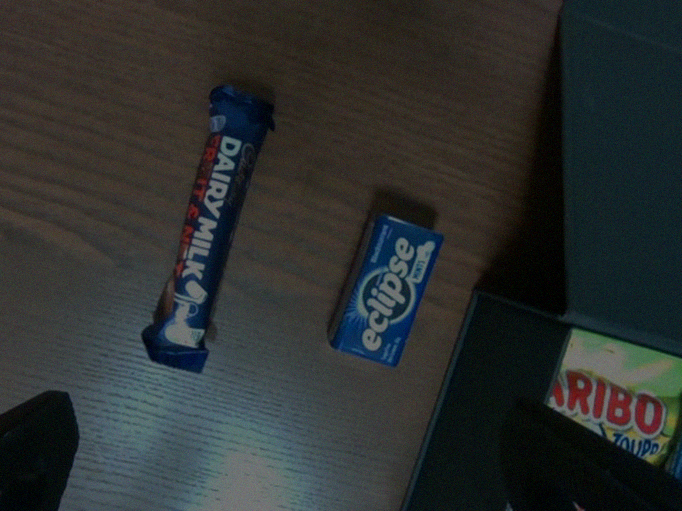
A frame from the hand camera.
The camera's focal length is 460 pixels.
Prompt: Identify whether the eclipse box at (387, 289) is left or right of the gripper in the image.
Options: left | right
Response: right

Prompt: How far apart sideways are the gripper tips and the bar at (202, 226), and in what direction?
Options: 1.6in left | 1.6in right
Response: 1.6in left

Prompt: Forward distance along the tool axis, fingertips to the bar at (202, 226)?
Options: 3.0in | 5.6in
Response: 5.6in

